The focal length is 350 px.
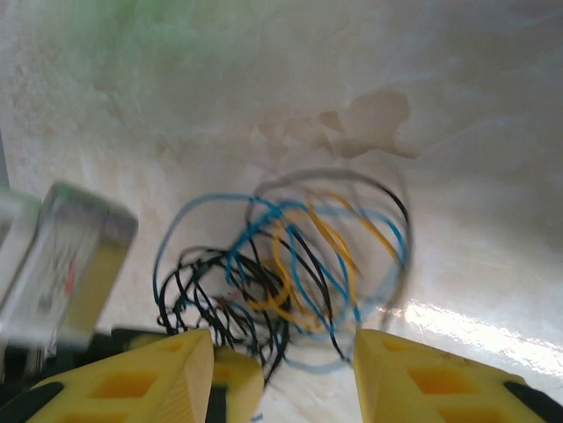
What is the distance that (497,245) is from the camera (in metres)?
0.120

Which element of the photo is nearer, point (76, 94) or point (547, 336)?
point (547, 336)

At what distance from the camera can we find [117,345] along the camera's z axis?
0.472 feet

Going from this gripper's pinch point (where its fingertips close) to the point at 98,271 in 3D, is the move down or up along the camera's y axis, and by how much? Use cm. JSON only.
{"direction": "up", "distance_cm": 1.8}

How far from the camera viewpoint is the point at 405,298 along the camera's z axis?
0.475ft

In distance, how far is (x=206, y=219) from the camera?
0.217 meters

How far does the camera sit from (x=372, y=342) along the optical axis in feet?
0.263

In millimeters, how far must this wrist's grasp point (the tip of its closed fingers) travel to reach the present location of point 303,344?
98

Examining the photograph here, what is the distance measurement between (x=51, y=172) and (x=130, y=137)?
0.565 ft

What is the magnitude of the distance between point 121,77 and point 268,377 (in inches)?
8.93

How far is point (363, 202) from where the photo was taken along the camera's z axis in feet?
0.489

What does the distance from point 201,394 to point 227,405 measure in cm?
5.8

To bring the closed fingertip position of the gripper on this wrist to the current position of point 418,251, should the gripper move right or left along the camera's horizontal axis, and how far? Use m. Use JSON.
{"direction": "right", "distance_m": 0.054}

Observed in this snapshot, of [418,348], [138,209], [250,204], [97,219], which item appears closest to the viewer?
[418,348]

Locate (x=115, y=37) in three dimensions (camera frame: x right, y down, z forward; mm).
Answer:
(-119, -127, 245)

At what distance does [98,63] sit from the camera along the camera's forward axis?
0.872 feet

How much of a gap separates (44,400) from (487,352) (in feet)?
0.453

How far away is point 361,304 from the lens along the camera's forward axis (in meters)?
0.158

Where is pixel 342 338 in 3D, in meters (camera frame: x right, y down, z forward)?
(0.030, 0.060, 0.168)

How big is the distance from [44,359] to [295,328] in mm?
114

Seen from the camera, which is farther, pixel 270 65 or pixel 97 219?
pixel 270 65

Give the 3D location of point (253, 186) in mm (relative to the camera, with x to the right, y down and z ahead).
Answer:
(-15, -16, 187)

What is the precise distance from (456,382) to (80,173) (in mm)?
344

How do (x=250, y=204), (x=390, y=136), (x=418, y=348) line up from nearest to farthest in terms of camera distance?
(x=418, y=348) < (x=390, y=136) < (x=250, y=204)

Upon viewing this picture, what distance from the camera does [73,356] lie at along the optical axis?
129 mm

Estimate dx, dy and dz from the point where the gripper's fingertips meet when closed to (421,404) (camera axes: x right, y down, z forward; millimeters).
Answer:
(23, -4, -36)

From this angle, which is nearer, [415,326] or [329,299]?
[415,326]
